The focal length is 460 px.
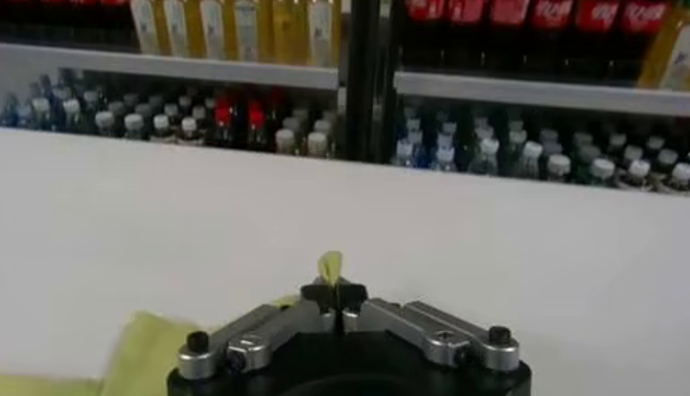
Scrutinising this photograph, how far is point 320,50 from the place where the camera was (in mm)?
870

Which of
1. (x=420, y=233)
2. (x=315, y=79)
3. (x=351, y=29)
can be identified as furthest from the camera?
(x=315, y=79)

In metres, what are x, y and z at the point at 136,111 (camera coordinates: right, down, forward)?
(-0.497, -0.206, 1.064)

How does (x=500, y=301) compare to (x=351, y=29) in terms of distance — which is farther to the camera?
(x=351, y=29)

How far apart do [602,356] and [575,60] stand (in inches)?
28.28

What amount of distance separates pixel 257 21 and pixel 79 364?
767mm

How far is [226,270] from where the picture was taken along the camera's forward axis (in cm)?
28.6

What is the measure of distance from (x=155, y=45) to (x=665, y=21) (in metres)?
0.93

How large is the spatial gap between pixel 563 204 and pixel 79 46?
0.99 metres

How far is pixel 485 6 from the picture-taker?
81.0 cm

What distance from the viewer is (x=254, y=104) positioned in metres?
1.00

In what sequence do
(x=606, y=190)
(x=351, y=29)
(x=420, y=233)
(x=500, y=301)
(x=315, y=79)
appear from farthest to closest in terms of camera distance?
(x=315, y=79), (x=351, y=29), (x=606, y=190), (x=420, y=233), (x=500, y=301)

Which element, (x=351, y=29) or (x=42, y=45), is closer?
(x=351, y=29)

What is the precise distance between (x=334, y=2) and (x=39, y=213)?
0.66 m

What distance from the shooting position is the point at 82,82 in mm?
1157

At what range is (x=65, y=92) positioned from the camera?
1.08 m

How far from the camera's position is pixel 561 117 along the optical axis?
1.06 metres

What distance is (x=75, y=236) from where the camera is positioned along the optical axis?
307mm

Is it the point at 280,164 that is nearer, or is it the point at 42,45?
the point at 280,164

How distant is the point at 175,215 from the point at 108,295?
0.271ft

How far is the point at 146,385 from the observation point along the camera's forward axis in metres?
0.22

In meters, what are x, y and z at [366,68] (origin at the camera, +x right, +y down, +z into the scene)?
(0.036, -0.219, 0.778)

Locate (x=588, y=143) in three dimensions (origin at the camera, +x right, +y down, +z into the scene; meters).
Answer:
(0.504, -0.114, 0.974)
